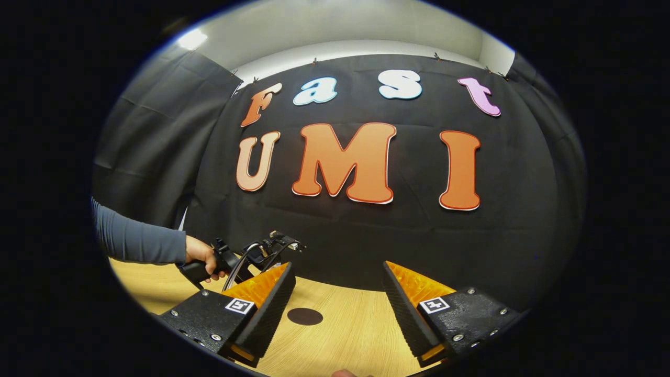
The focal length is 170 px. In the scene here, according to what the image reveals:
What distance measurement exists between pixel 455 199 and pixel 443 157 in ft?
0.48

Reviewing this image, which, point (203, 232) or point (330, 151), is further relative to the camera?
point (203, 232)

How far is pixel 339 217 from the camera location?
1.744 feet

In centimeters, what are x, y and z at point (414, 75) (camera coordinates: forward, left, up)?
(47.7, -32.7, 56.6)

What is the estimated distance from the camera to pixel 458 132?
0.41m

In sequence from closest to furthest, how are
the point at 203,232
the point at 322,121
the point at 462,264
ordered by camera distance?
the point at 462,264 → the point at 322,121 → the point at 203,232

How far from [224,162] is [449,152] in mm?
1040

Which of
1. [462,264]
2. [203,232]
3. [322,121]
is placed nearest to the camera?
[462,264]

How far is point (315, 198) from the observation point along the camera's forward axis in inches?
22.15

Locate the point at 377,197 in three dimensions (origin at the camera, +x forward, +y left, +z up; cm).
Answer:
(48.9, -12.0, -1.1)

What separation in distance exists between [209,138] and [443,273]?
4.424ft

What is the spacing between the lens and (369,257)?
49.5 cm

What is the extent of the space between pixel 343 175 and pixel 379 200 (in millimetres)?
145

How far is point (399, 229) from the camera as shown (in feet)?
1.54

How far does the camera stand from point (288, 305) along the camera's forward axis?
36.2 cm

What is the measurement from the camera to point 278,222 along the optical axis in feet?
2.01

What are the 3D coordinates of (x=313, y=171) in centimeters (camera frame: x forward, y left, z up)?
(56.8, 8.1, 8.7)

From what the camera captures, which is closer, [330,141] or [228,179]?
[330,141]

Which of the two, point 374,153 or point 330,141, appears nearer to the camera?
point 374,153

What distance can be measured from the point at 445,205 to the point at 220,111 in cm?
130.4

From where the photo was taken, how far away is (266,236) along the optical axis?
0.63 m

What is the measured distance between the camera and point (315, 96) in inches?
24.81

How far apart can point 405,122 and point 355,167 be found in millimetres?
247
